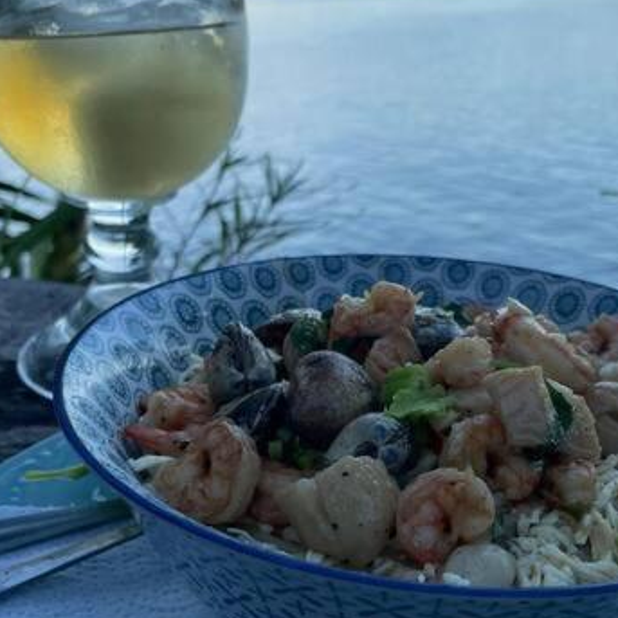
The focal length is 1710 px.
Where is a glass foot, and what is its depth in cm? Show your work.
Location: (63, 334)
Edge pixels: (20, 379), (143, 281)
Size in pixels = √((143 − 20)² + (379 − 281)²) = 157 px
Physical size ≈ 6.1 cm
Distance = focal length × physical size ÷ size in pixels = 1710 × 6.1 ÷ 157 = 66.4 cm
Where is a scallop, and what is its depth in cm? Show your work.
Location: (343, 508)
Edge pixels: (283, 512), (397, 505)
Size in pixels = √((397 − 283)² + (512 − 505)²) = 114 px
Physical size ≈ 2.8 cm
Distance = focal length × physical size ÷ size in pixels = 1710 × 2.8 ÷ 114 = 42.0 cm
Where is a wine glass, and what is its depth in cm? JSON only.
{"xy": [105, 96], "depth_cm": 64.6}
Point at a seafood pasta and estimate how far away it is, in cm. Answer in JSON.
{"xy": [433, 444], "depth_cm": 46.4}
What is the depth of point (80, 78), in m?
0.641
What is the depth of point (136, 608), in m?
0.475
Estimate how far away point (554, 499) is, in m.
0.458
